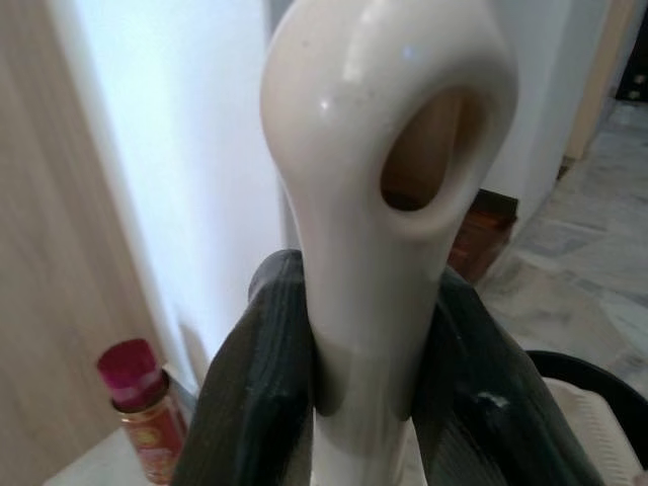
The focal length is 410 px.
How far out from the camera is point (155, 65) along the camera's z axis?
461 mm

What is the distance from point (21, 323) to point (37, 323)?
0.94 inches

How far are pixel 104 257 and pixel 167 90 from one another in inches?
17.91

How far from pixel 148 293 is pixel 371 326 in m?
0.87

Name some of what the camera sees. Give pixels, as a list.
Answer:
- broom handle [385,204]

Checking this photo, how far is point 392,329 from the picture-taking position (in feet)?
0.20

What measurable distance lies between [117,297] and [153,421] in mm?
254

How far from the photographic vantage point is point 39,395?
78.3 centimetres

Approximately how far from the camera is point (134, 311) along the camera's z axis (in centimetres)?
86.9

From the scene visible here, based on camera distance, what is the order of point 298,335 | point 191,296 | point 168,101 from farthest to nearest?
point 191,296 > point 168,101 > point 298,335

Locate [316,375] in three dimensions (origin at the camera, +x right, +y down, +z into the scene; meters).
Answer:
(-0.002, 0.023, 0.071)

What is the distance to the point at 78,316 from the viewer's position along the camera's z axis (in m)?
0.79

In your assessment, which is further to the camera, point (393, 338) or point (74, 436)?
point (74, 436)

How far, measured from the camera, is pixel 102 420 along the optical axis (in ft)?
2.93

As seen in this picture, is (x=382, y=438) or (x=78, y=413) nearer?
(x=382, y=438)

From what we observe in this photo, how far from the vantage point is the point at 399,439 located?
8.5 centimetres

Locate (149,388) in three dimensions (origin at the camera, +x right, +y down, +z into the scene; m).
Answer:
(-0.321, 0.264, 0.745)

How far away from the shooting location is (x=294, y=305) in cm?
6.8
